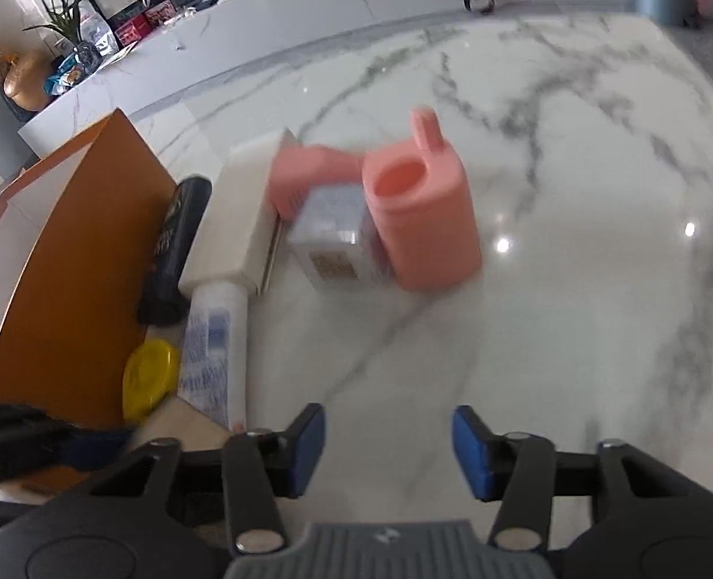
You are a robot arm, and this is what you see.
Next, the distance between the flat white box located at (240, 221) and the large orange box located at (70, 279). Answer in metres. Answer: approx. 0.119 metres
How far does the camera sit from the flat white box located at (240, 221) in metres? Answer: approx. 0.272 metres
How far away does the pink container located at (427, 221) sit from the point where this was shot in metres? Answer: approx. 0.180 metres
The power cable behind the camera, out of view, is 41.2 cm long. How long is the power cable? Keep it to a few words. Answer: 41.2 cm
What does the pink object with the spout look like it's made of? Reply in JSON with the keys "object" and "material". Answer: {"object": "pink object with a spout", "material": "plastic"}
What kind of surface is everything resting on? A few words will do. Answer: A glossy white marble-patterned surface
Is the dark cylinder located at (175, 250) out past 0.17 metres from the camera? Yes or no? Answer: yes
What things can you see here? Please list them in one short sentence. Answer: There is a pink spouted container, a small clear-looking box, a long white box, a white printed tube, a dark cylinder, a round yellow item, an orange box and a black gripper.
